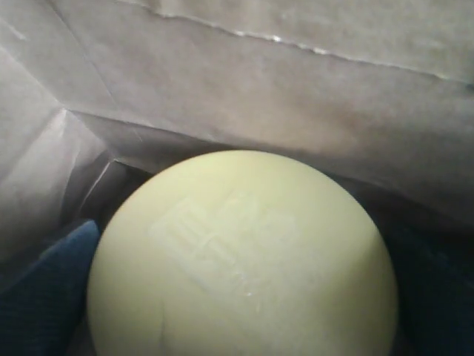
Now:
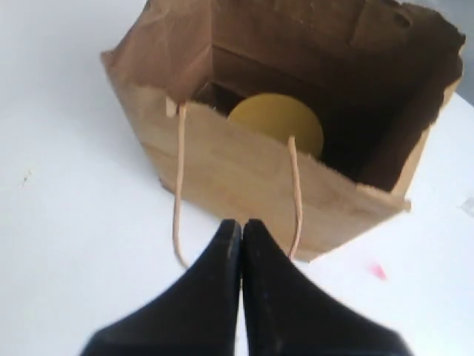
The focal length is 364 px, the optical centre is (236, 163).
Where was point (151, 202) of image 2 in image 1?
out of view
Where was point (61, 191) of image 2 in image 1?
out of view
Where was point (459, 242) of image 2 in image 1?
out of view
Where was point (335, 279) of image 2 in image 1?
out of view
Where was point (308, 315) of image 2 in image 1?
on the gripper
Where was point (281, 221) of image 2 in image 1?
out of view
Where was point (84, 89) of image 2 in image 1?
out of view
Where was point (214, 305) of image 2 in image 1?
on the gripper
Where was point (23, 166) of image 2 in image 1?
out of view
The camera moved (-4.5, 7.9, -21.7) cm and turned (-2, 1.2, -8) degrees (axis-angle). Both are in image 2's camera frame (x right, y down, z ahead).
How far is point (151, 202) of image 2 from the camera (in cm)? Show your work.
Same point in image 1: out of view, so can't triangulate
Depth by eye ≈ 47.6 cm
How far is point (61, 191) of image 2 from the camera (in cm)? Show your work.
Same point in image 1: out of view, so can't triangulate
Depth by eye ≈ 48.1 cm
